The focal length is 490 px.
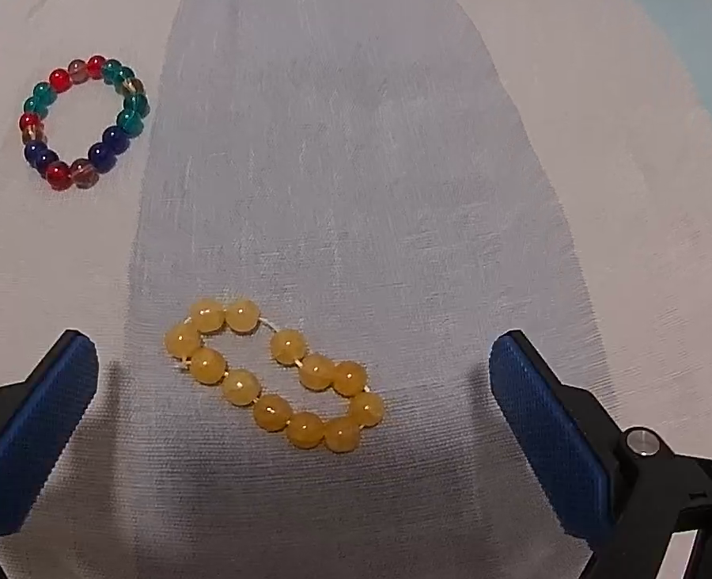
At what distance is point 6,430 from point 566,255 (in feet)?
0.545

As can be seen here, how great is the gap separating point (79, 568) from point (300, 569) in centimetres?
6.0

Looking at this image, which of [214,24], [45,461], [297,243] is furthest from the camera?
[214,24]

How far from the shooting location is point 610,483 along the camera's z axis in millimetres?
67

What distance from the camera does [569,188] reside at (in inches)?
6.78

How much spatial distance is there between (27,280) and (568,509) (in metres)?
0.160

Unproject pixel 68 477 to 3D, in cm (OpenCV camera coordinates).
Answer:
(-7.7, 5.6, 11.2)

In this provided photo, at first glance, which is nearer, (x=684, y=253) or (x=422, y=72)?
(x=684, y=253)

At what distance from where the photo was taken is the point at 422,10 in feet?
0.703

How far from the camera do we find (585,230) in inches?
6.48

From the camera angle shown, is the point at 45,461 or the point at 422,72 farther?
the point at 422,72

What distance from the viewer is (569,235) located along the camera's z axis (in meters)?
0.163

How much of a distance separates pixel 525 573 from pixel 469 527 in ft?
0.079

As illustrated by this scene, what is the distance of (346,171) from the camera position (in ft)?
0.541

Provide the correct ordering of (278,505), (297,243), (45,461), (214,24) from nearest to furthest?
(45,461) < (278,505) < (297,243) < (214,24)

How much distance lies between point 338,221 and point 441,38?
11.6 cm

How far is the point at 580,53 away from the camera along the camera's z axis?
0.701 ft

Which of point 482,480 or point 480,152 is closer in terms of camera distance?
point 482,480

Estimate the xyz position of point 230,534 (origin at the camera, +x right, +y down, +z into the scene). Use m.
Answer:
(-0.030, 0.066, 0.114)

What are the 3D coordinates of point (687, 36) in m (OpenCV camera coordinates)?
(0.236, -0.156, 0.245)

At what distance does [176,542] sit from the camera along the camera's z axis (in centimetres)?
11.1

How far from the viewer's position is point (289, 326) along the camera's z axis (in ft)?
0.456
